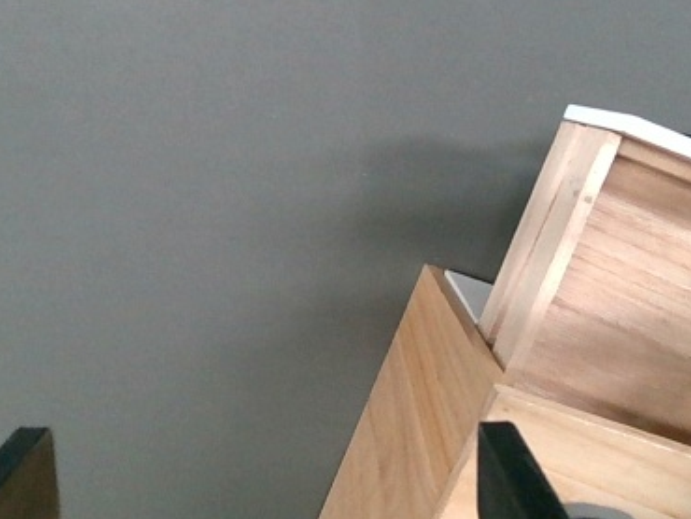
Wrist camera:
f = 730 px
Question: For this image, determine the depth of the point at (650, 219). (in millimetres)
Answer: around 404 millimetres

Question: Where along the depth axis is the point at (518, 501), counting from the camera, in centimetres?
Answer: around 12.5 centimetres

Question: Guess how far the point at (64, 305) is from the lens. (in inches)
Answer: around 21.5 inches

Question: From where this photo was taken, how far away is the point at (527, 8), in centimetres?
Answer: around 50.8 centimetres

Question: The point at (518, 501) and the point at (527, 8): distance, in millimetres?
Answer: around 453 millimetres

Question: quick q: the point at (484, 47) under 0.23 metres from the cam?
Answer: no

